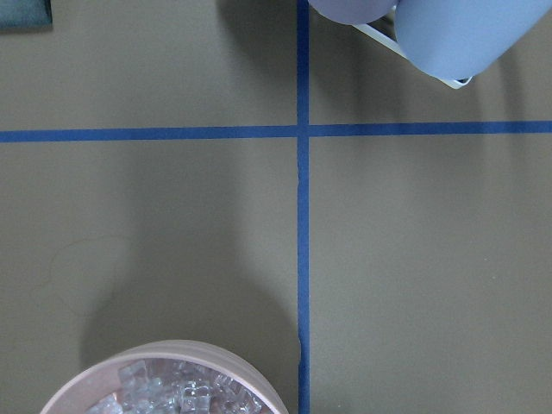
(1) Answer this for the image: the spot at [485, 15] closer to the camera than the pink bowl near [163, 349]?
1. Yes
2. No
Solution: 1.
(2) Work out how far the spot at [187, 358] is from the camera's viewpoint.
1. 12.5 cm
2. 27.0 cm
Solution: 2.
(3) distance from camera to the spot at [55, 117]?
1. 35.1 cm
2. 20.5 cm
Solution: 1.
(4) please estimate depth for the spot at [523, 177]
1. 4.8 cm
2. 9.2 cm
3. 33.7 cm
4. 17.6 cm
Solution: 3.
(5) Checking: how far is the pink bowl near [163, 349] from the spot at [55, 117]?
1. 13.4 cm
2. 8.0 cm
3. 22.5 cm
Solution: 3.
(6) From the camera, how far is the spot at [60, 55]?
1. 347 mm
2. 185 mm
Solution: 1.
